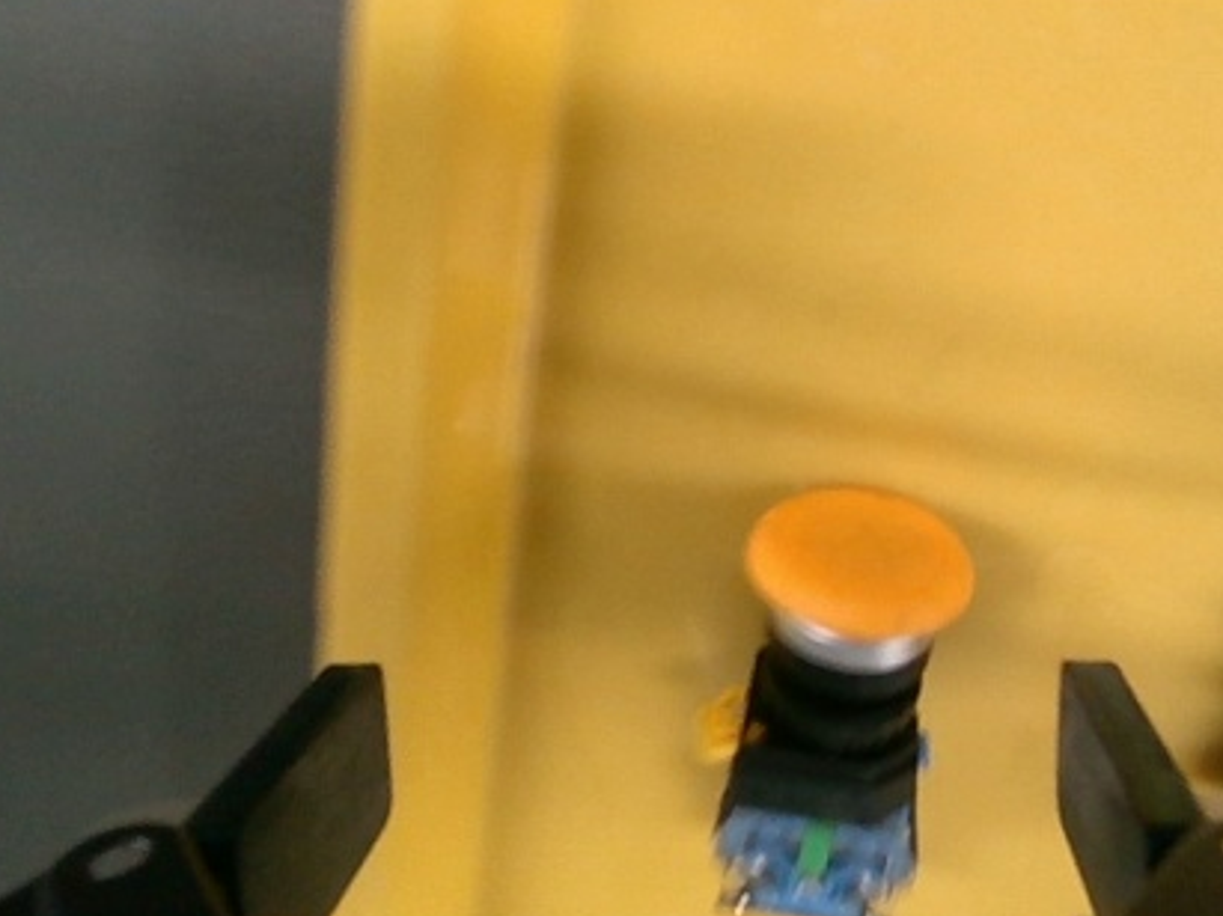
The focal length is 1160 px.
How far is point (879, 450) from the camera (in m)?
0.212
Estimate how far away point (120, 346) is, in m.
0.225
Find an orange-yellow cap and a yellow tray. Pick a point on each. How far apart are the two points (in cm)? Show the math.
Orange-yellow cap: pixel (864, 563), depth ≈ 19.1 cm
Yellow tray: pixel (1173, 173), depth ≈ 19.3 cm
Offset in the image plane ≈ 8.3 cm
Depth offset = 19.3 - 19.1 = 0.2 cm
Straight-line distance = sqrt(offset in the image plane^2 + depth offset^2) = sqrt(8.3^2 + 0.2^2) = 8.3 cm
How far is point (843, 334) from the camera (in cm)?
20.6
